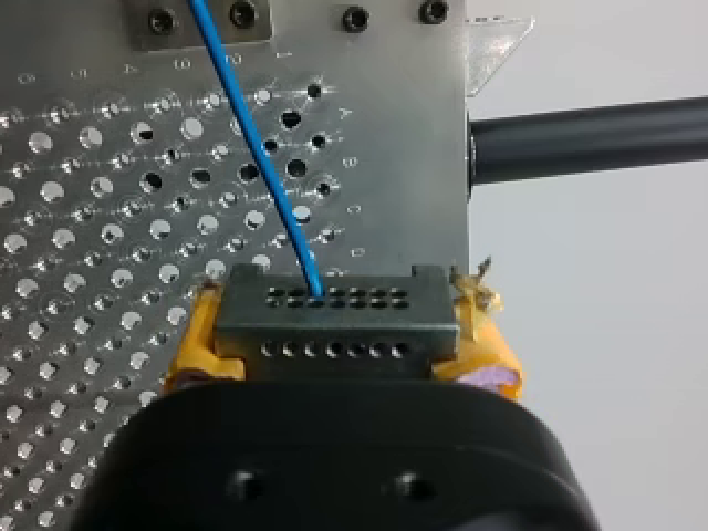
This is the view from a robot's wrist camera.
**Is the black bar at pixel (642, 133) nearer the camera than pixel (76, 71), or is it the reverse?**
pixel (76, 71)

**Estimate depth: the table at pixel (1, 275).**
roughly 0.30 m

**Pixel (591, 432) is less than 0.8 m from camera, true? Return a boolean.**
true

